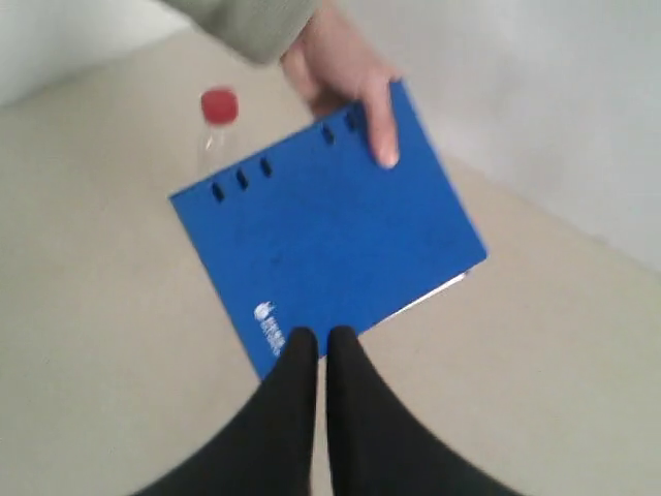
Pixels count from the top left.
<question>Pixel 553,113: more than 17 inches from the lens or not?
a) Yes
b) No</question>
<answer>a</answer>
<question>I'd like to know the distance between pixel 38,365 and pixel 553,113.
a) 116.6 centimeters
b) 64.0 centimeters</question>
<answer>b</answer>
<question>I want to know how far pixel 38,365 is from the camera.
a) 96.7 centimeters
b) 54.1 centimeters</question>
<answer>b</answer>
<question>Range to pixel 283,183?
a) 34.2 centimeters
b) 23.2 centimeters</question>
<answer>a</answer>
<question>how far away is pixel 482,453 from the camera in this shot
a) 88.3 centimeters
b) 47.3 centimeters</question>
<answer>b</answer>
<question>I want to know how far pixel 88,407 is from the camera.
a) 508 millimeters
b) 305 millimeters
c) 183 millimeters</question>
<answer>a</answer>
